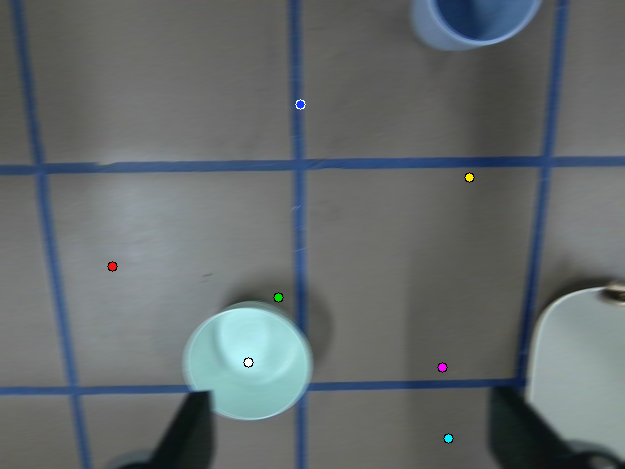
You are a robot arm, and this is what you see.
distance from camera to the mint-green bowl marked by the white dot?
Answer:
47.8 centimetres
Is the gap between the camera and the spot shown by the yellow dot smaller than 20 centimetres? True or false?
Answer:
false
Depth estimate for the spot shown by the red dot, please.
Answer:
45.0 centimetres
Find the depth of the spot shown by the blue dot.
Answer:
41.4 centimetres
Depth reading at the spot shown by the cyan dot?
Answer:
50.7 centimetres
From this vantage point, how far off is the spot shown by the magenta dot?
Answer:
48.5 centimetres
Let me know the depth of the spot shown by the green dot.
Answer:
46.1 centimetres
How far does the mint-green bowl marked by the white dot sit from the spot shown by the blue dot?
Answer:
27.0 centimetres
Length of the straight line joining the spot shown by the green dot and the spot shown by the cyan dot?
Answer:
25.4 centimetres
